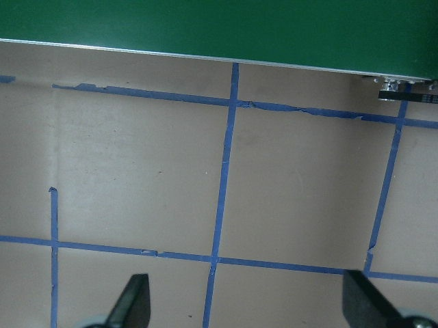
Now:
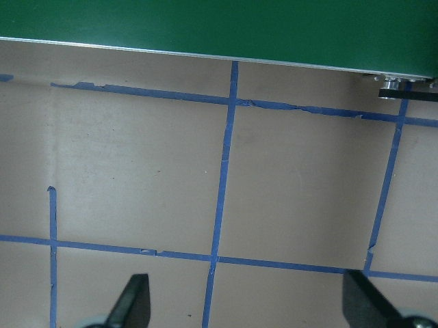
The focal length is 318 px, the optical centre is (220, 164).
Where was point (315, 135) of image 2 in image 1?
[315, 136]
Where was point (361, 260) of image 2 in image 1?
[360, 261]
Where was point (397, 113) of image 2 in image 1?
[396, 115]
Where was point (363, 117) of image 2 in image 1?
[362, 118]
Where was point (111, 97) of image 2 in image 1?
[112, 98]
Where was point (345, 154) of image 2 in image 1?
[345, 155]
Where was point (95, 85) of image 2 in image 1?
[96, 86]
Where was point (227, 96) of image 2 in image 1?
[228, 97]
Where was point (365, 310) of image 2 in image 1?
on the gripper
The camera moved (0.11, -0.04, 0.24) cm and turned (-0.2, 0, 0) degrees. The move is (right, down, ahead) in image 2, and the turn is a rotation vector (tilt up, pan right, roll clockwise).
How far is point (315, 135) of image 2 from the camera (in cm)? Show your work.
In image 1: (315, 136)
Lens distortion: small
With the camera's turn undone = (315, 136) rotated by (0.2, 0, 0) degrees = (315, 135)
Shift in x = 315 - 315 = 0 px, too small to triangulate
Depth ~ 45.2 cm
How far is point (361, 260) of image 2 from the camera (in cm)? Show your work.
In image 1: (360, 261)
Lens distortion: small
With the camera's turn undone = (360, 261) rotated by (0.2, 0, 0) degrees = (360, 260)
Shift in x = 360 - 361 = -1 px, too small to triangulate
Depth ~ 49.4 cm
